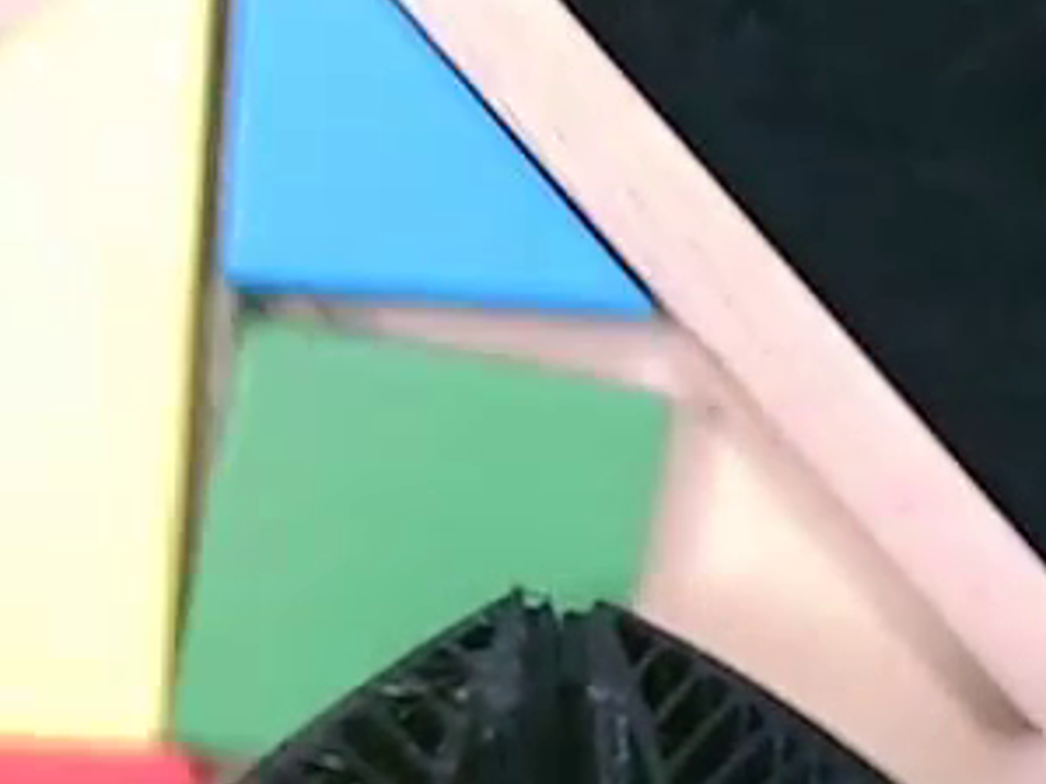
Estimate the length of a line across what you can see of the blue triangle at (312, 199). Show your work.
Actual span: about 2.5 cm
Opposite edges: (223, 276), (460, 74)
Span in pixels = sqrt((460 - 223)^2 + (276 - 74)^2) = 311 px
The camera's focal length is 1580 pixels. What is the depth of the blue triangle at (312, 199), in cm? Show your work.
Distance from the camera = focal length * actual span / span in pixels = 1580 * 2.5 / 311 = 12.7 cm
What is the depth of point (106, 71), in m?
0.127
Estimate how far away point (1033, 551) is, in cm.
14.2
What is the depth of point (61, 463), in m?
0.129
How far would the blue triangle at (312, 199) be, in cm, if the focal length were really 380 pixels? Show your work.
Distance from the camera = focal length * actual span / span in pixels = 380 * 2.5 / 311 = 3.1 cm
